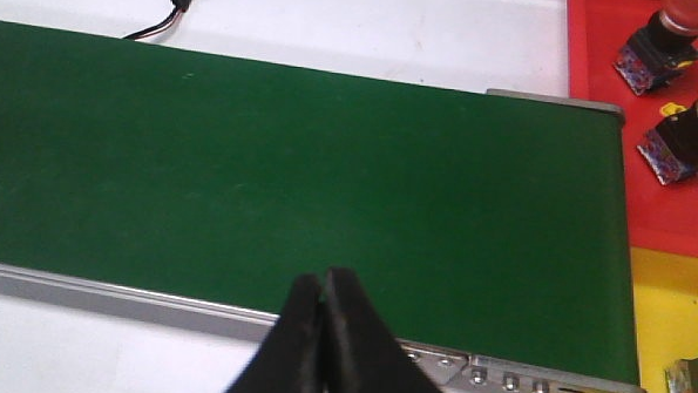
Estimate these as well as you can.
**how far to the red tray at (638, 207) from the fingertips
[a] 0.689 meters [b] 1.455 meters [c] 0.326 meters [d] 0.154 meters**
[c]

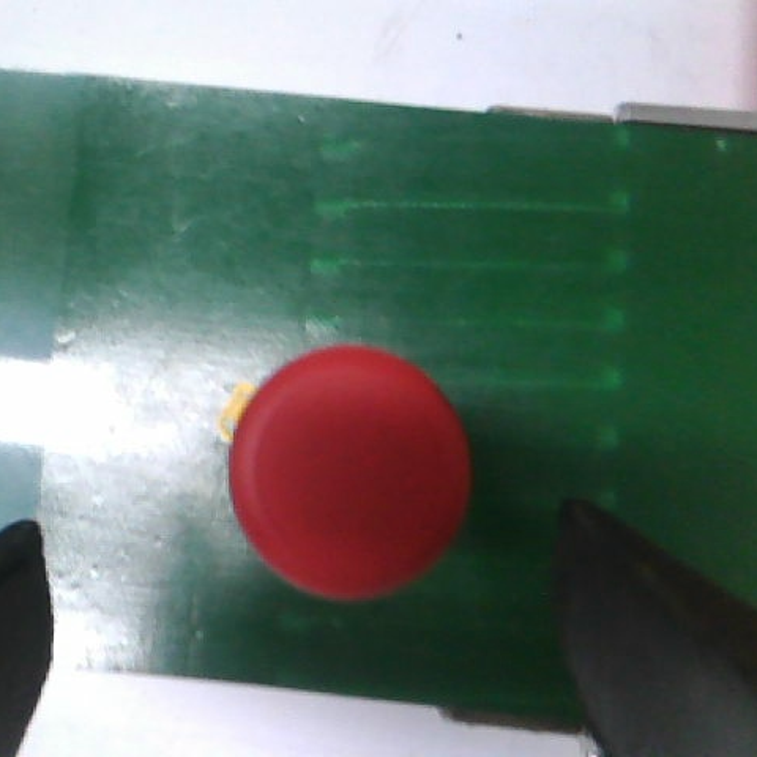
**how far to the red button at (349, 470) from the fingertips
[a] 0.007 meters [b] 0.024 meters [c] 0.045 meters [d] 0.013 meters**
[b]

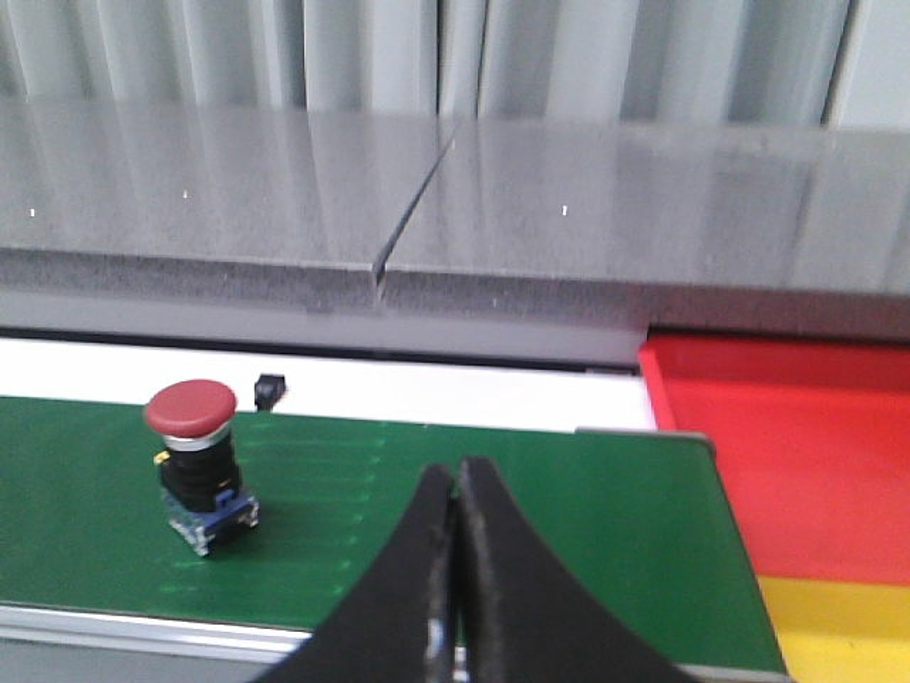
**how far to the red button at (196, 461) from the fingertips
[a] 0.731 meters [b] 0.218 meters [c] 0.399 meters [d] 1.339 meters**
[b]

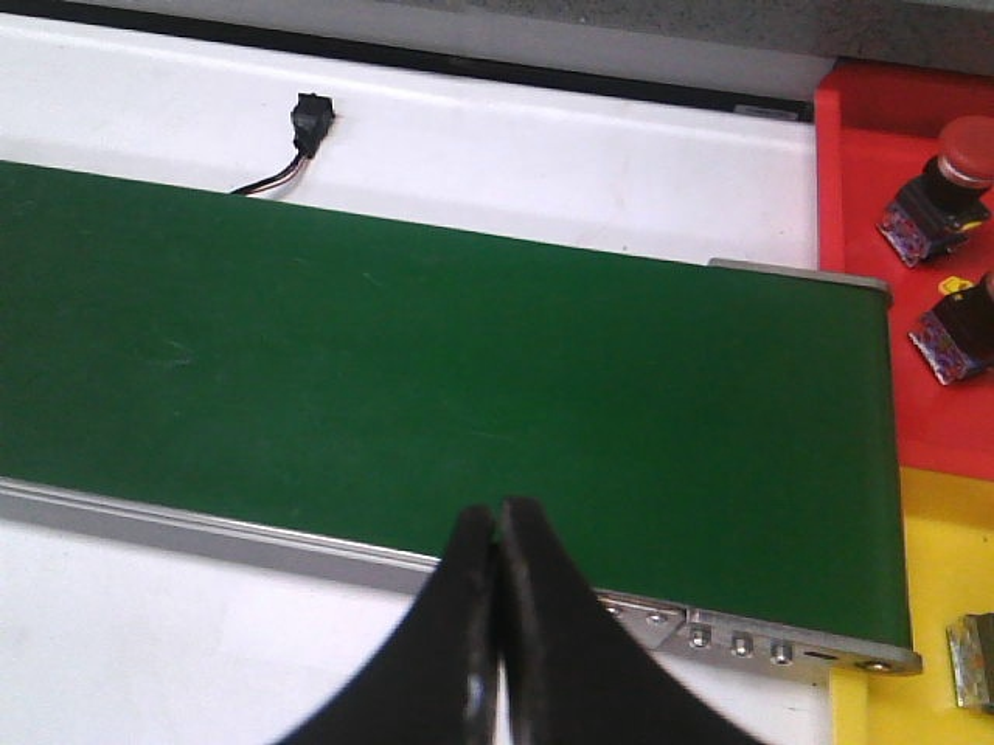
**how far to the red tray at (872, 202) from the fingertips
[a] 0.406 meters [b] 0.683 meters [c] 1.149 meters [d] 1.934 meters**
[a]

